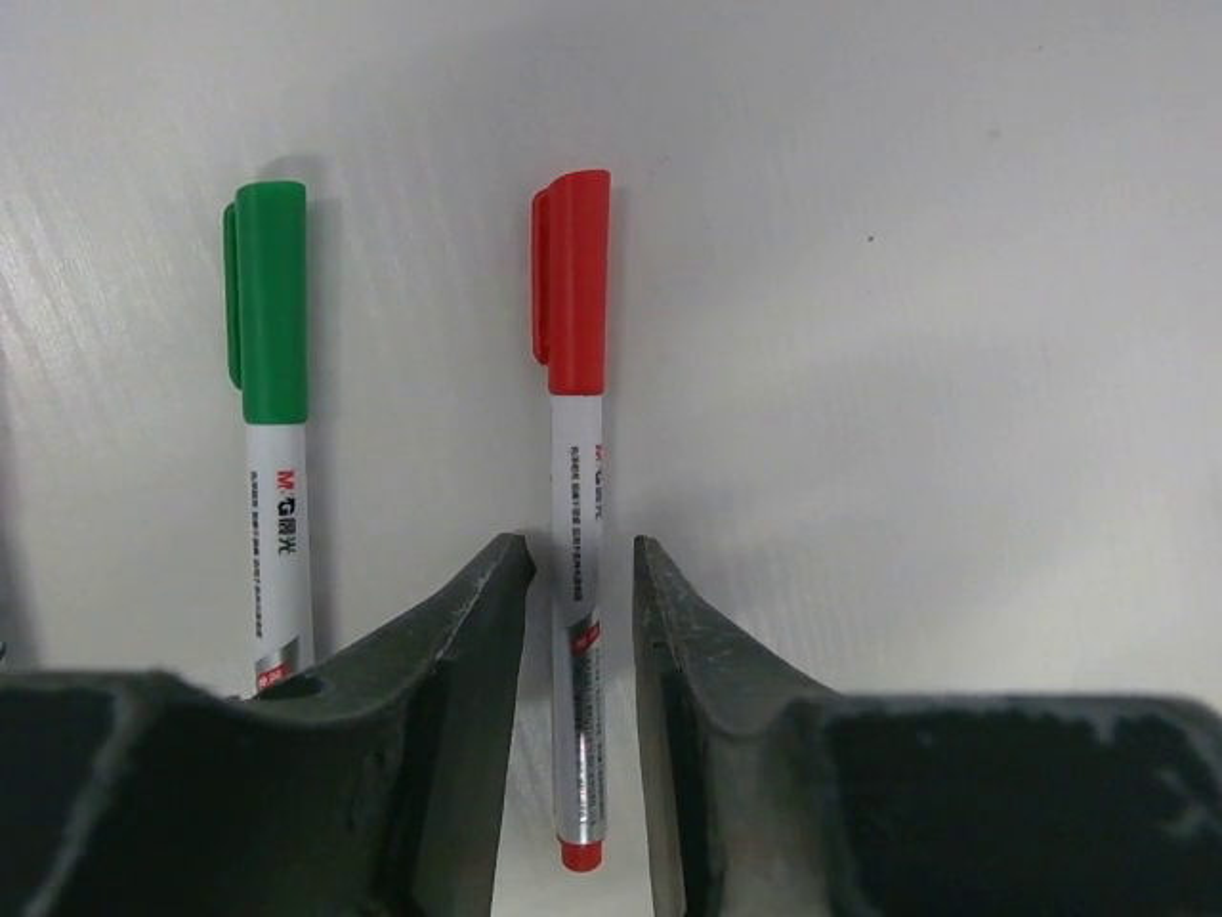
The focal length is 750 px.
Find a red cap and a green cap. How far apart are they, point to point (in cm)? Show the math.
Red cap: pixel (569, 211), depth ≈ 13.5 cm
Green cap: pixel (264, 218), depth ≈ 12.6 cm
Difference in the image plane ≈ 5.2 cm
Depth difference = 13.5 - 12.6 = 0.9 cm
Straight-line distance = √(difference in the image plane² + depth difference²) = √(5.2² + 0.9²) = 5.3 cm
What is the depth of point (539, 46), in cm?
14.0
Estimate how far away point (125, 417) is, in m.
0.13
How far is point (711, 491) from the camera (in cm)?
15.8
